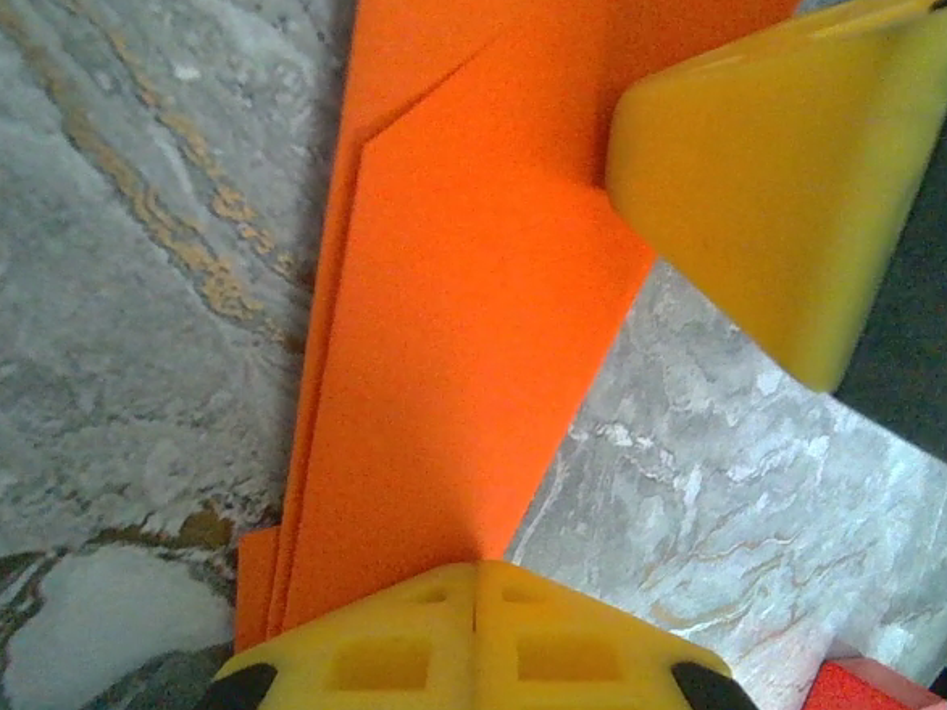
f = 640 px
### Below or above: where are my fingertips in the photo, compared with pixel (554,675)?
above

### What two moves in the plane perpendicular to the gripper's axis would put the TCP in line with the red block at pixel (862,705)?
5.4 in right, then 5.0 in down

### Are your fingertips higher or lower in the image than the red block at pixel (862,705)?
higher

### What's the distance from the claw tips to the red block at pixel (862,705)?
7.9 in

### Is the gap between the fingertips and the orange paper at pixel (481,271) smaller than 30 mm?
no

